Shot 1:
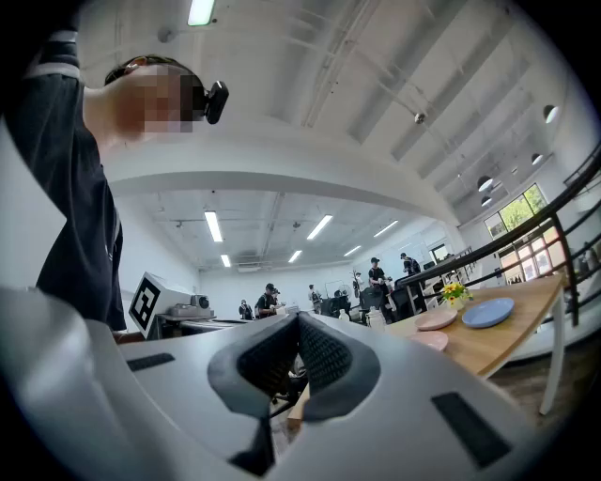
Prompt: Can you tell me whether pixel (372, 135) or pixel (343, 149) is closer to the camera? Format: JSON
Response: {"value": "pixel (343, 149)"}

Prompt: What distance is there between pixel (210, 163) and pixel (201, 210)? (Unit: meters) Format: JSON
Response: {"value_m": 2.31}

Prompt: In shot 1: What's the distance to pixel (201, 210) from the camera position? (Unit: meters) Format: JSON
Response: {"value_m": 2.78}

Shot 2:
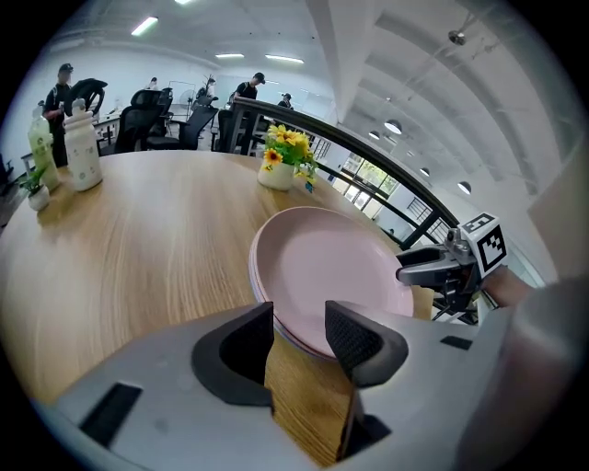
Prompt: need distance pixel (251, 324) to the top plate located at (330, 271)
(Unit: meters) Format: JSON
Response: {"value_m": 0.13}

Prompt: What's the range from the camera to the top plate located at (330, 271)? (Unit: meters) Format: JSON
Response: {"value_m": 0.18}

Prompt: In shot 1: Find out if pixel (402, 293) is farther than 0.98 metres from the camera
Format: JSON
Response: {"value": true}

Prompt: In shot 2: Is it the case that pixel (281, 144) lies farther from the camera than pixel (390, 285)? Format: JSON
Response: {"value": true}

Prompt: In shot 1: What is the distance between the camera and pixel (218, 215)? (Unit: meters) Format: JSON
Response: {"value_m": 3.14}

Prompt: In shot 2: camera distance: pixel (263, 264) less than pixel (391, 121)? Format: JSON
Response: {"value": true}

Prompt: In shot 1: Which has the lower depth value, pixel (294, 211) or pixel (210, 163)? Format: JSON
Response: {"value": "pixel (210, 163)"}

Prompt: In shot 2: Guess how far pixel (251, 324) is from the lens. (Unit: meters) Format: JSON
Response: {"value_m": 0.07}

